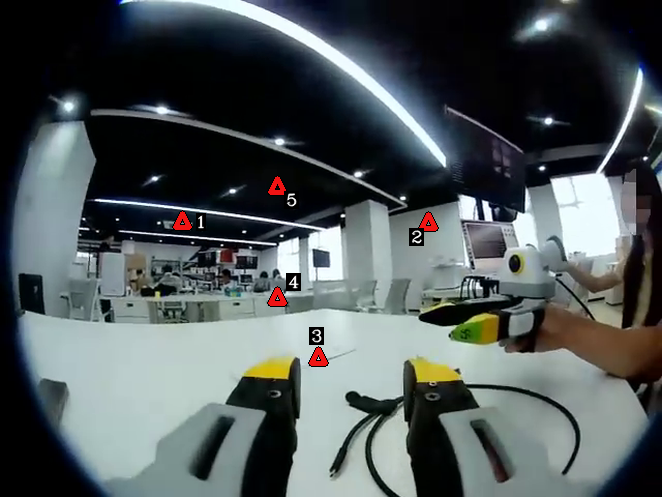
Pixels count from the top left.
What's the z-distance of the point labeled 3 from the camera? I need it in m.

0.44 m

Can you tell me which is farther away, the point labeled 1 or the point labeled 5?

The point labeled 1

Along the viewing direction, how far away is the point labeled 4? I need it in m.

2.38 m

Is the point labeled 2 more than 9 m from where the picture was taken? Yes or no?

No

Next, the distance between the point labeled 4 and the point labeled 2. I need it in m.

3.85 m

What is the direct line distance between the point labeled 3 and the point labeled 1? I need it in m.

5.94 m

